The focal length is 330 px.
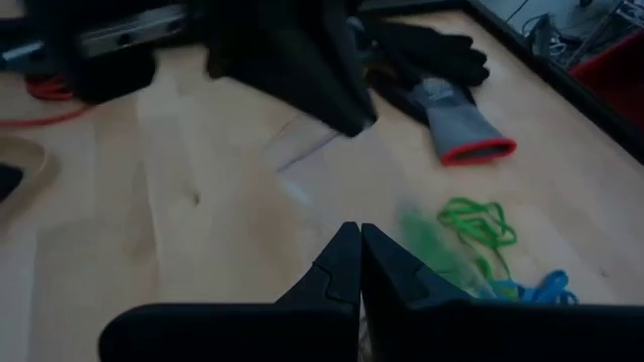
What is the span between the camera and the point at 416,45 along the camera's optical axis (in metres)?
0.408

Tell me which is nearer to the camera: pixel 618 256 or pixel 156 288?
pixel 156 288

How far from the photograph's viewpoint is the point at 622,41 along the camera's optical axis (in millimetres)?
1017

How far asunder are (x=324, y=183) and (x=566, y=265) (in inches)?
9.07

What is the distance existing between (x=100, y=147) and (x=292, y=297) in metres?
0.339

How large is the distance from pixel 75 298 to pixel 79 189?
0.329ft

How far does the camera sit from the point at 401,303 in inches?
2.31

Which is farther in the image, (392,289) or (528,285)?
(528,285)

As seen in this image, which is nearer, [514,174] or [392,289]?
[392,289]

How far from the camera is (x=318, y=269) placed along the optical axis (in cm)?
7.1

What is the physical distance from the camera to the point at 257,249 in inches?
10.67

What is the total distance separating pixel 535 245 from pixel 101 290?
0.366 metres

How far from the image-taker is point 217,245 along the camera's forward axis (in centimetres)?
27.0

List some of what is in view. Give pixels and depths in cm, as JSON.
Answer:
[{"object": "glove", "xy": [441, 83], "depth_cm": 40.7}]

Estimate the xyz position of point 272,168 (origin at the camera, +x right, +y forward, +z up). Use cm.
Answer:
(-5.3, 32.1, 1.4)

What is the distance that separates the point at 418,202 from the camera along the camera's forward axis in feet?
1.032

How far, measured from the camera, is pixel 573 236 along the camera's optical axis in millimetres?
308

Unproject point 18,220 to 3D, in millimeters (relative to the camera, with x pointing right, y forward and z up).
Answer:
(-253, 266, -32)
